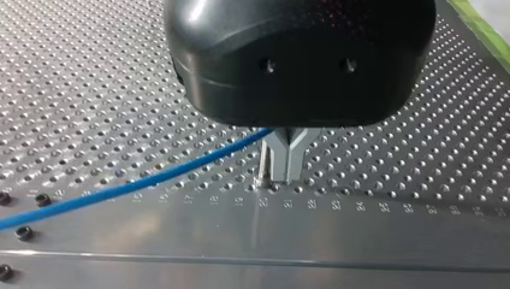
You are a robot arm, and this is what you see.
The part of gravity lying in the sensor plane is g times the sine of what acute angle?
49°
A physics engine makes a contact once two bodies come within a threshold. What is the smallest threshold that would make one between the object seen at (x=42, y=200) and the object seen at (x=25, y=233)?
2.1 cm
